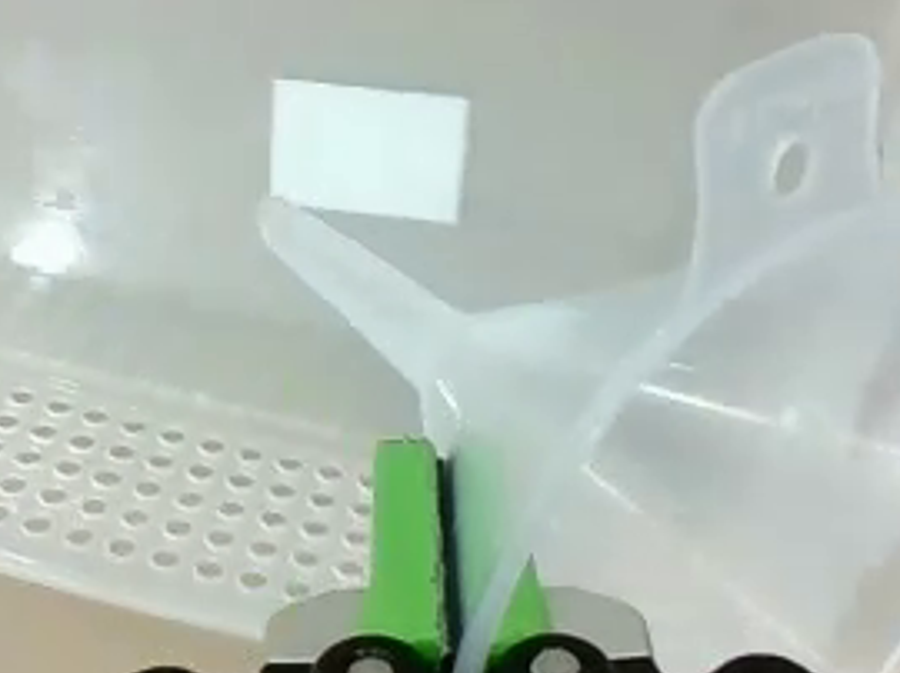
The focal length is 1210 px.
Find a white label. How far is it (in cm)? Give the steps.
Location: (371, 148)
Edge pixels: (272, 140), (464, 162)
Size in the image = √((464 − 272)² + (162 − 140)²) = 193 px
Physical size ≈ 5.1 cm
Depth = focal length × physical size / size in the image = 1210 × 5.1 / 193 = 32.0 cm
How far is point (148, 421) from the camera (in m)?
0.35
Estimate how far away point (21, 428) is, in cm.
33.7
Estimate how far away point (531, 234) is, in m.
0.32
